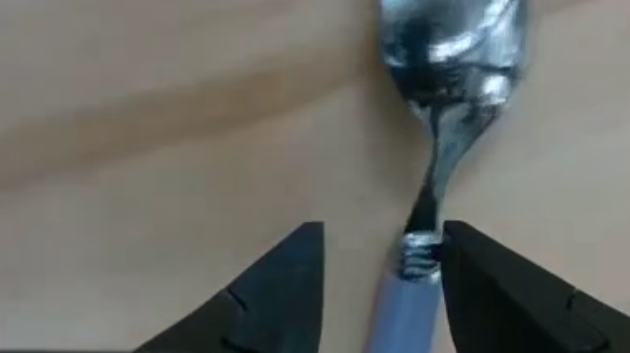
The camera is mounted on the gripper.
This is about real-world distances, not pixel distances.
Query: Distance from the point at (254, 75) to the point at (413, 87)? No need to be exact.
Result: 29 millimeters
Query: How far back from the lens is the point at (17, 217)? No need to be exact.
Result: 93 millimeters
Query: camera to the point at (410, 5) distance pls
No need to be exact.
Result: 94 millimeters
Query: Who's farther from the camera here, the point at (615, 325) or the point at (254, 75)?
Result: The point at (254, 75)
